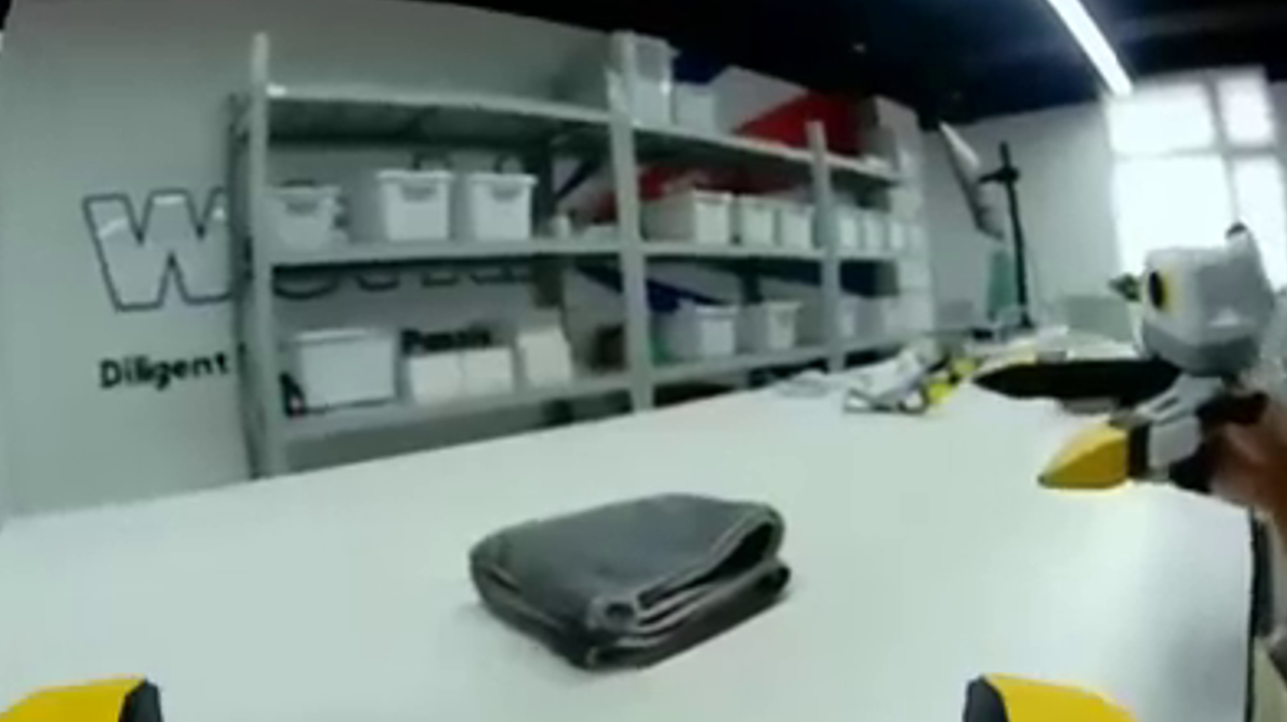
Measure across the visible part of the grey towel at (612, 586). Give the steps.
Real size ~ 21.4 cm
Endpoints: (491, 609), (775, 557)
Size in pixels = sqrt((775 - 491)**2 + (609 - 557)**2) = 289 px
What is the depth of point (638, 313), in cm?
291.9
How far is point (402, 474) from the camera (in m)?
1.07
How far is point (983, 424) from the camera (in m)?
1.03
